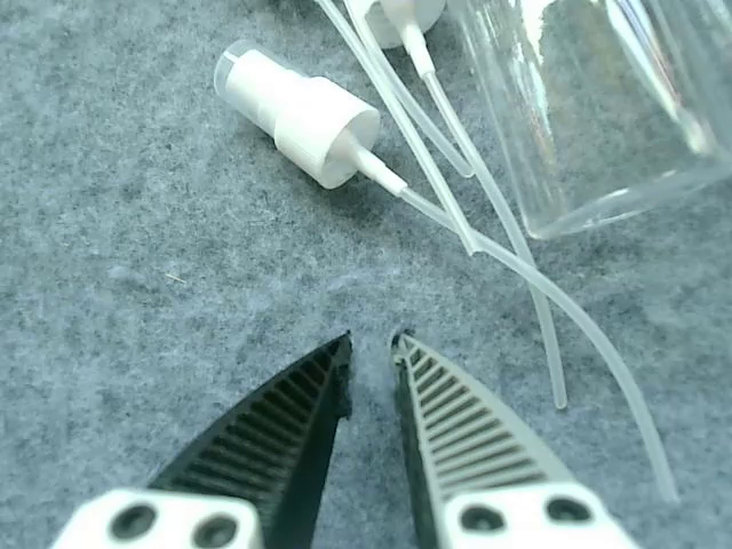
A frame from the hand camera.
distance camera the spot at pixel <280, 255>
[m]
Approximately 0.144 metres.

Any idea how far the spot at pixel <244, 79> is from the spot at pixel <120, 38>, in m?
Approximately 0.056 metres.

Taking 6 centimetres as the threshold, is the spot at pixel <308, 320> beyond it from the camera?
Yes.

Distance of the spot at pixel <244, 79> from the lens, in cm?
Approximately 13.1 centimetres.

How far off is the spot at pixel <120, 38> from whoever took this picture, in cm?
Approximately 15.8 centimetres.

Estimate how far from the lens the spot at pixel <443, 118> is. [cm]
Approximately 13.8 centimetres.

